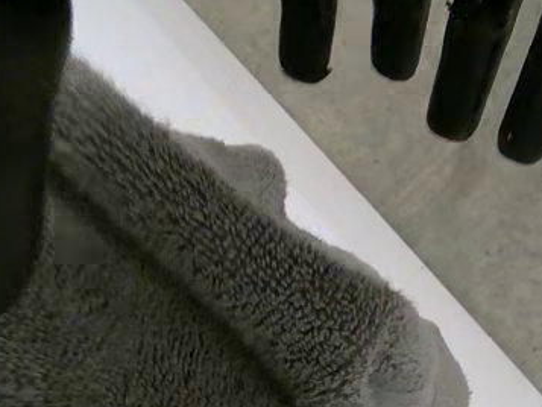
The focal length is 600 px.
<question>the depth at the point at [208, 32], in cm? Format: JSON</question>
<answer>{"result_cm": 78}</answer>
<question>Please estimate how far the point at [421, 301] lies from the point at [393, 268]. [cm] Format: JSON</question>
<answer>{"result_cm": 4}</answer>
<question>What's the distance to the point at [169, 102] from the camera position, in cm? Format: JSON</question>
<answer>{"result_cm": 48}</answer>
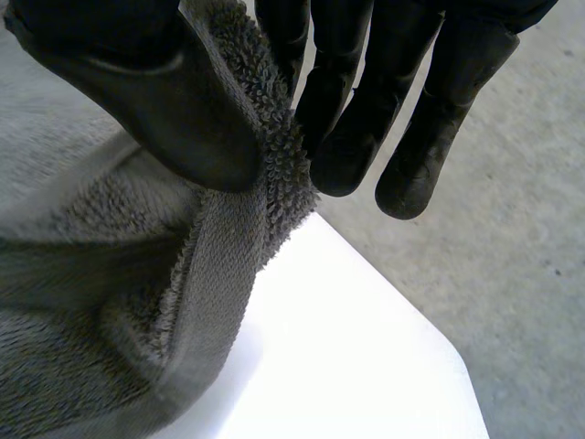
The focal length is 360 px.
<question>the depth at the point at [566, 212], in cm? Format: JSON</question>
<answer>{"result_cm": 56}</answer>
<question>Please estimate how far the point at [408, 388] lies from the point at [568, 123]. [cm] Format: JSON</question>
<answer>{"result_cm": 46}</answer>
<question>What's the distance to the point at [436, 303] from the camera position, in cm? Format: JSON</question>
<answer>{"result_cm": 64}</answer>
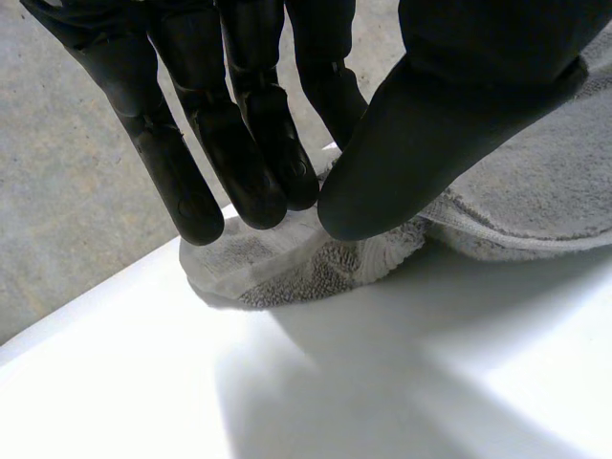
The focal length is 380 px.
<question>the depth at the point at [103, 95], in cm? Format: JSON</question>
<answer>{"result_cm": 57}</answer>
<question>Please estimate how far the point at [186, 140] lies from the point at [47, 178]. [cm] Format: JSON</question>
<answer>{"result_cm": 21}</answer>
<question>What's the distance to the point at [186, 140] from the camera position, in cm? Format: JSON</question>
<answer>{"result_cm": 63}</answer>
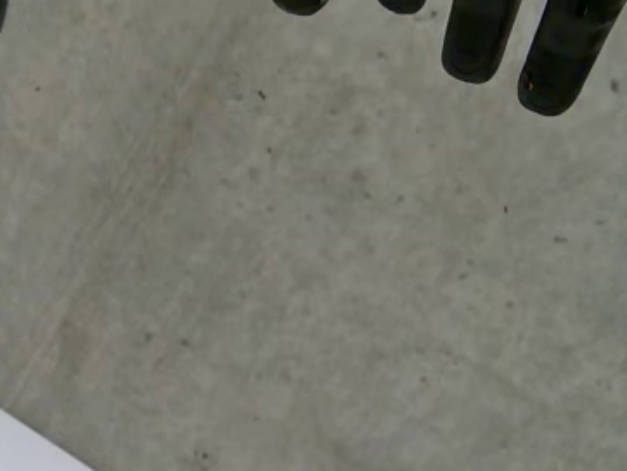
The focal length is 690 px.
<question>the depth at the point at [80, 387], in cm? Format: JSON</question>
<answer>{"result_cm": 70}</answer>
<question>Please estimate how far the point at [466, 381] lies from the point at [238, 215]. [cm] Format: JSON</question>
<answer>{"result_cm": 28}</answer>
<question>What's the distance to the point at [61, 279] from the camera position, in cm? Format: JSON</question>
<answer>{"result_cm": 70}</answer>
